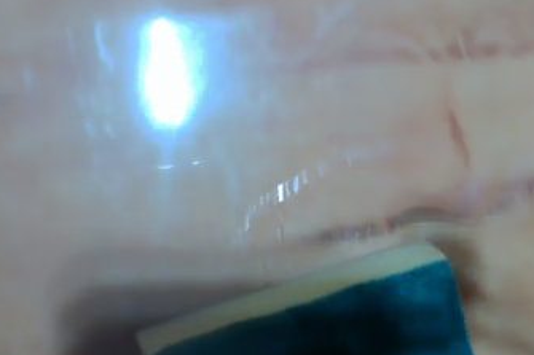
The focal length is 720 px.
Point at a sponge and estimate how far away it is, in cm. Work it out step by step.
Location: (367, 317)
Edges: (137, 337), (461, 307)
Apparent size = √((461 - 137)² + (337 - 307)²) = 325 px
Actual size ≈ 9.6 cm
Distance = focal length · actual size / apparent size = 720 · 9.6 / 325 = 21.3 cm
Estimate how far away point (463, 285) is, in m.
0.24
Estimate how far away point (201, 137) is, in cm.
23.5
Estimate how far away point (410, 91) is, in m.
0.24
